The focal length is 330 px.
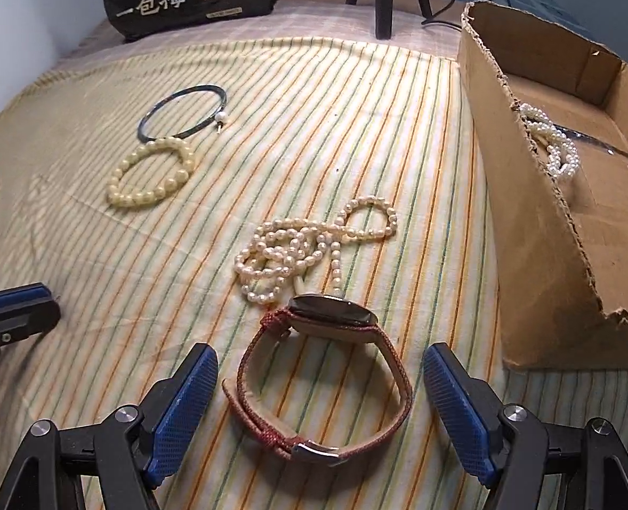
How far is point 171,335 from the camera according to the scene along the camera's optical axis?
0.127 metres

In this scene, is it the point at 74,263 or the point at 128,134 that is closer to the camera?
the point at 74,263

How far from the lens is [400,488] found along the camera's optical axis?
91 mm

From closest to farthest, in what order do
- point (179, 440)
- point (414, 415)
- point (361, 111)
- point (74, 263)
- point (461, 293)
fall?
point (179, 440) → point (414, 415) → point (461, 293) → point (74, 263) → point (361, 111)

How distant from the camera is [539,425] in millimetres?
61

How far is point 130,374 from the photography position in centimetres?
11.8

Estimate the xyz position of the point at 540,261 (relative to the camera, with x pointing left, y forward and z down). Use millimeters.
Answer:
(-69, 83, 2)

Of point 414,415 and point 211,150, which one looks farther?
point 211,150

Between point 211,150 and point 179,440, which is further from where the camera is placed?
point 211,150

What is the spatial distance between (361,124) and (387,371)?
0.140m

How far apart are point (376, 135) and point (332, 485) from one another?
0.174 meters

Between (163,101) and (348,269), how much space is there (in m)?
0.208

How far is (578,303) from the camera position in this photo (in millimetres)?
63

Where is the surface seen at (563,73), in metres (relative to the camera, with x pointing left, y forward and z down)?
(-0.219, 0.193, -0.162)

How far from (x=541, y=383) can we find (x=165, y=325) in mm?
161

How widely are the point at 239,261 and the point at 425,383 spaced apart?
9.1 centimetres

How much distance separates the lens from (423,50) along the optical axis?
0.245 m

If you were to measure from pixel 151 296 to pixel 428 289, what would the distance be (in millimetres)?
122

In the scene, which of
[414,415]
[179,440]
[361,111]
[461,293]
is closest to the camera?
[179,440]

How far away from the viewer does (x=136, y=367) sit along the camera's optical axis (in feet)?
0.394

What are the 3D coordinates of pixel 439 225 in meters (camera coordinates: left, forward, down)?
(-0.057, 0.143, -0.014)

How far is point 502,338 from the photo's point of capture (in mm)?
113

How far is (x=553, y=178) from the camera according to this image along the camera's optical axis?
7.4cm
